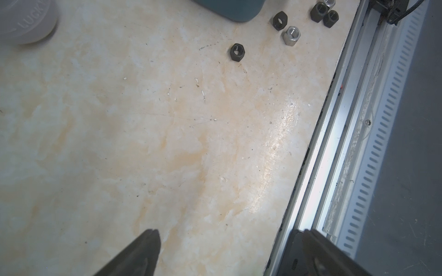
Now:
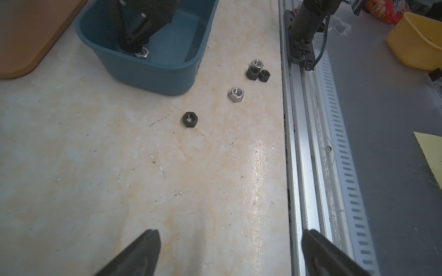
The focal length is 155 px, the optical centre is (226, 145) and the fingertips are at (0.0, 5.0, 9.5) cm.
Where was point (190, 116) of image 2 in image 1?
[238, 49]
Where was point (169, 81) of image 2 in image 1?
[234, 3]
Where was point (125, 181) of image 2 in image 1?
[173, 95]
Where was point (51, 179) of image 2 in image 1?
[119, 77]
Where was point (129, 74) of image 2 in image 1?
out of view
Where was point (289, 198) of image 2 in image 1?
[307, 155]
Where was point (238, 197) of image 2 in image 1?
[261, 139]
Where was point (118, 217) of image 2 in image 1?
[166, 122]
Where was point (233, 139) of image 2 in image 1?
[273, 85]
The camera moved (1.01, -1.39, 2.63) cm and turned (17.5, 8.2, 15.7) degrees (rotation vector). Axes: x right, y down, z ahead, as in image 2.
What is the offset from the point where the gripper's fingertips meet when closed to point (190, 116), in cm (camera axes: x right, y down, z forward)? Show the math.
Same point in image 1: (238, 49)
Lens distortion: small
With the camera's turn undone = (238, 49) rotated by (-17.5, -8.2, -15.7) degrees = (198, 108)
Disparity in x = 198 - 190 = 8 px, too small to triangulate
Depth by eye: about 24.5 cm
Right of the camera: about -5.6 cm
Down from the camera: about -4.3 cm
From the fingertips = (right, down, depth) - fingertips = (-5.6, -4.3, 24.5) - (0.0, 5.0, 9.5) = (-5.6, -9.3, 15.0) cm
If I closed now, would that point be between the fingertips? no
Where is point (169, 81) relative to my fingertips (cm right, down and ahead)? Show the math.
Same point in image 1: (234, 3)
Lens distortion: small, but non-square pixels can throw off triangulation
Depth by eye: about 22.9 cm
Right of the camera: about -8.5 cm
Down from the camera: about -9.0 cm
From the fingertips = (right, down, depth) - fingertips = (-8.5, -9.0, 22.9) - (0.0, 5.0, 9.5) = (-8.5, -14.0, 13.4) cm
If I closed now, would that point be between the fingertips? no
